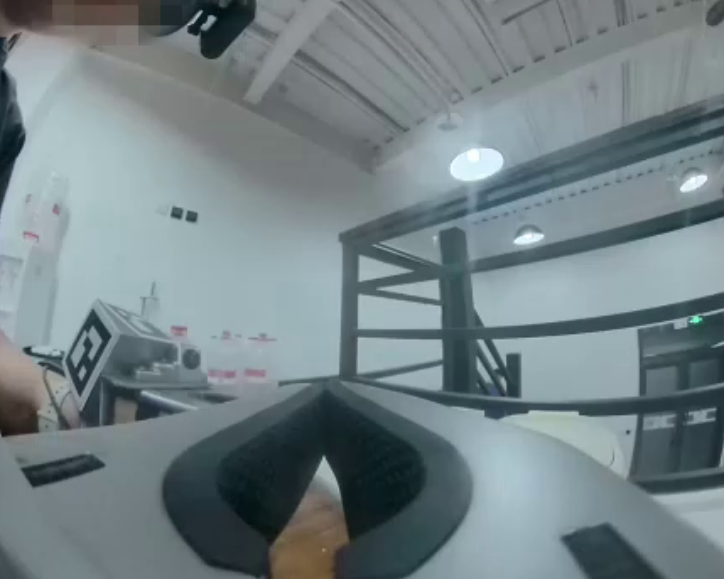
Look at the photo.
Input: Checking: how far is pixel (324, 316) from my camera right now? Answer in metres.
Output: 2.68 m
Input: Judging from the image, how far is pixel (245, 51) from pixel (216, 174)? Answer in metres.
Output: 1.42 m
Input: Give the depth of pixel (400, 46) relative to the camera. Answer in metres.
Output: 1.87 m
